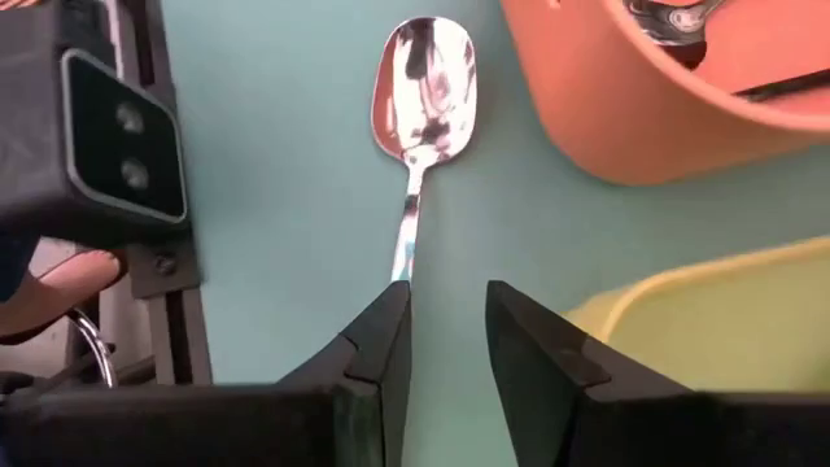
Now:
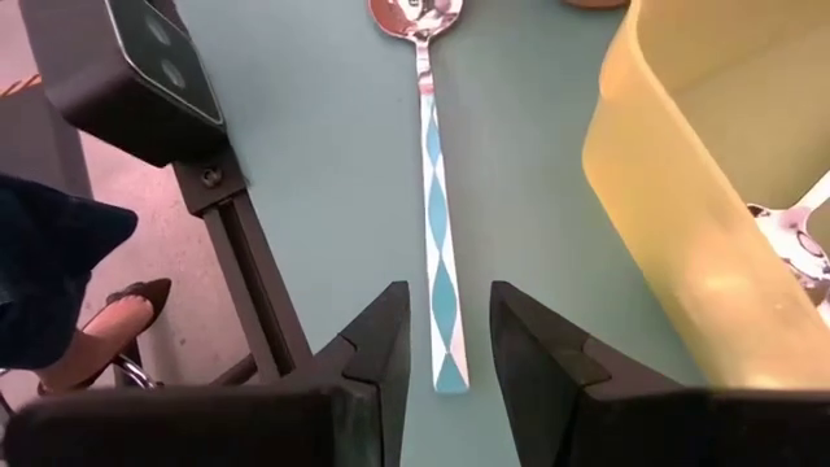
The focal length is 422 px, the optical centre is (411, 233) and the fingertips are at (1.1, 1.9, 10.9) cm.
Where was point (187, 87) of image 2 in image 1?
[148, 183]
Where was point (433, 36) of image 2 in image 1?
[429, 167]
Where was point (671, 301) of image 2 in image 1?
out of view
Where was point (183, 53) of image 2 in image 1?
[156, 137]
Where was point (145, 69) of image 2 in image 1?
[97, 183]
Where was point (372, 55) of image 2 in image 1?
[364, 168]
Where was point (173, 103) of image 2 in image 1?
[118, 215]
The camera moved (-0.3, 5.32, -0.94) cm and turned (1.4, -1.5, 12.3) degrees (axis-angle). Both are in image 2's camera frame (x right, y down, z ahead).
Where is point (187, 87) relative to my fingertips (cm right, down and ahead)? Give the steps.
Same point in image 1: (148, 183)
Lens distortion: small
With the camera's turn undone = (148, 183) rotated by (-1.4, 1.5, -12.3) degrees = (160, 249)
Disparity in y = 249 - 87 = 162 px
Pixels from centre = 249 - 233 = 16 px
Depth = (focal length * move down - pixels from centre * move ahead) / disparity = (422 * 5.32 - 16 * (-0.94)) / 162 = (2245.04 - (-15.04)) / 162 = 2260.08 / 162 = 14.0 cm
Right of the camera = (x - centre x) * depth / focal length = (187 - 411) * 14.0 / 422 = -7.4 cm
Down from the camera = (y - centre y) * depth / focal length = (87 - 233) * 14.0 / 422 = -4.8 cm
Offset = (right, down, depth) - fingertips = (-7.4, -4.8, 14.0) - (1.1, 1.9, 10.9) = (-8.5, -6.7, 3.1) cm
Is that point where the fingertips would close? no
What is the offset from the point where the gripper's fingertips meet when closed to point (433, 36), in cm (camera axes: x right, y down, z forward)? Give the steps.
Same point in image 1: (429, 167)
Lens distortion: small
With the camera's turn undone = (429, 167) rotated by (-1.4, 1.5, -12.3) degrees = (427, 174)
Disparity in y = 174 - 36 = 138 px
Pixels from centre = 174 - 233 = -59 px
Depth = (focal length * move down - pixels from centre * move ahead) / disparity = (422 * 5.32 - (-59) * (-0.94)) / 138 = (2245.04 - 55.46) / 138 = 2189.58 / 138 = 15.9 cm
Right of the camera = (x - centre x) * depth / focal length = (433 - 411) * 15.9 / 422 = 0.8 cm
Down from the camera = (y - centre y) * depth / focal length = (36 - 233) * 15.9 / 422 = -7.4 cm
Offset = (right, down, depth) - fingertips = (0.8, -7.4, 15.9) - (1.1, 1.9, 10.9) = (-0.3, -9.3, 5.0) cm
Is that point where the fingertips would close? no
